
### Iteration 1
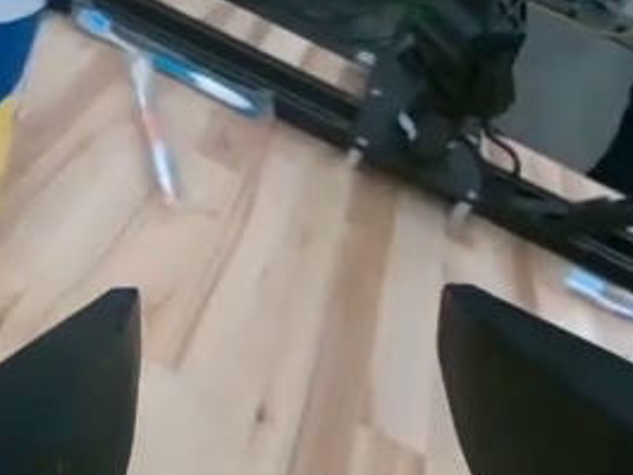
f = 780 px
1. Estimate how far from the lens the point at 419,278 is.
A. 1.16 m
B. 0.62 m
B
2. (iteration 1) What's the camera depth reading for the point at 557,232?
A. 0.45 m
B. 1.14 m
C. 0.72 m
C
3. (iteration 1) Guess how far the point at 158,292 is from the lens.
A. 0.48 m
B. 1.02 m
A

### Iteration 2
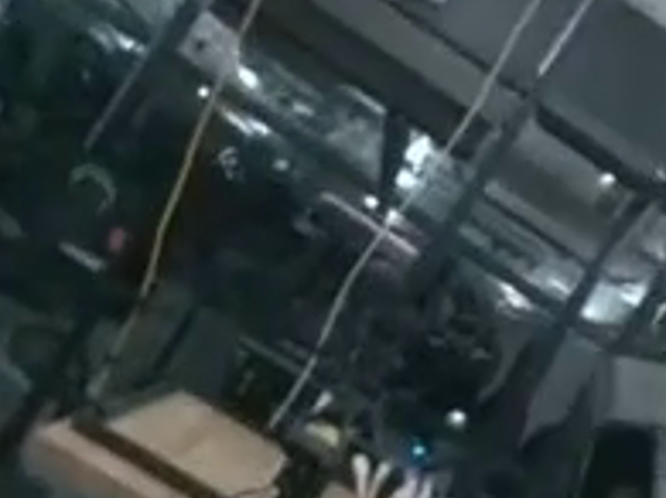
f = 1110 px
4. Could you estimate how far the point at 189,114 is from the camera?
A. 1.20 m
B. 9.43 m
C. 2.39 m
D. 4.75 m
D

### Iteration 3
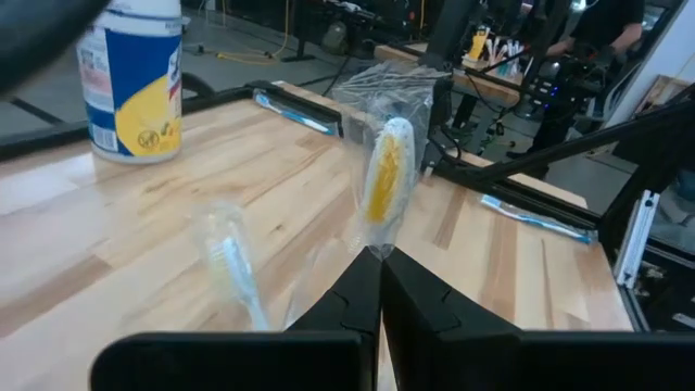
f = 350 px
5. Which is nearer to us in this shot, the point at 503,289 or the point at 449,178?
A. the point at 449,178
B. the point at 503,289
B
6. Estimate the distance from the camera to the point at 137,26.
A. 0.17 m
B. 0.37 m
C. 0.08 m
B

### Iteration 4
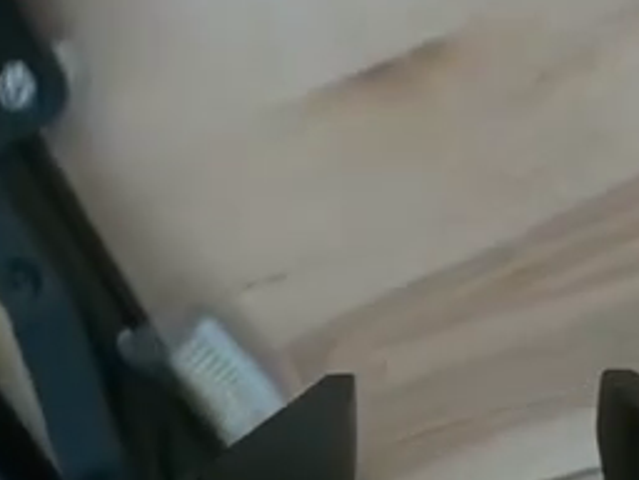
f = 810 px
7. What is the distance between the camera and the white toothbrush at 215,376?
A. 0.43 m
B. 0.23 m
B

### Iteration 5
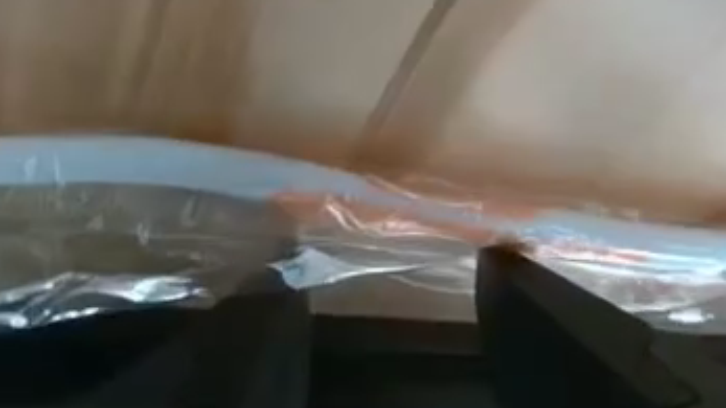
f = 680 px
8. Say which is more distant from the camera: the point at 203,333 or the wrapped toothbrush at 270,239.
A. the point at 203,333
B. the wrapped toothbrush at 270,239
B

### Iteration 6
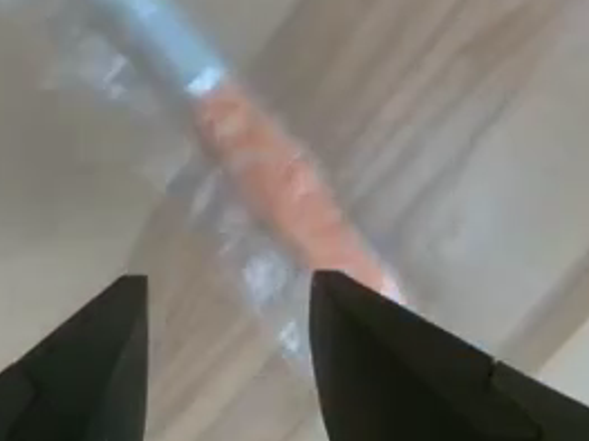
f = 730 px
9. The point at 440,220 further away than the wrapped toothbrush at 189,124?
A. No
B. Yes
B
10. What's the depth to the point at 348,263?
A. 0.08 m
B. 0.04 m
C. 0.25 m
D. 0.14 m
D
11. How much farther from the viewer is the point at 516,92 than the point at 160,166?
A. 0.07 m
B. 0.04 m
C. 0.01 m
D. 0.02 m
D
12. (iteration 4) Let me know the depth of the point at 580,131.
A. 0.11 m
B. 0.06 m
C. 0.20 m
C
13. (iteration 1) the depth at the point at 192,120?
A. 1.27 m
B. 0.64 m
B
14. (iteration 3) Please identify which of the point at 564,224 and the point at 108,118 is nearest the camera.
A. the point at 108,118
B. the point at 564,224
A
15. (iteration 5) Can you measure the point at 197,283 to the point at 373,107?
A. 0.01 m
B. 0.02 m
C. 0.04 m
C
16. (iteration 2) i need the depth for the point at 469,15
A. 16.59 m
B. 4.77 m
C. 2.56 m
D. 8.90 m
B
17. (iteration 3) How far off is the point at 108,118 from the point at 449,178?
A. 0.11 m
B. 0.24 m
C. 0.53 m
C
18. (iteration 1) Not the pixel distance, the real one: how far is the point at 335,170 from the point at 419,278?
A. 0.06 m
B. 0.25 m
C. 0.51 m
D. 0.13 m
D
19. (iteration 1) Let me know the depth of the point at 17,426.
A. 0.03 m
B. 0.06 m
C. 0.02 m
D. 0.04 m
B
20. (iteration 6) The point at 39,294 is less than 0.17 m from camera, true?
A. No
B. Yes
B
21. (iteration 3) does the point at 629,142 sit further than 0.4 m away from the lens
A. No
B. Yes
B
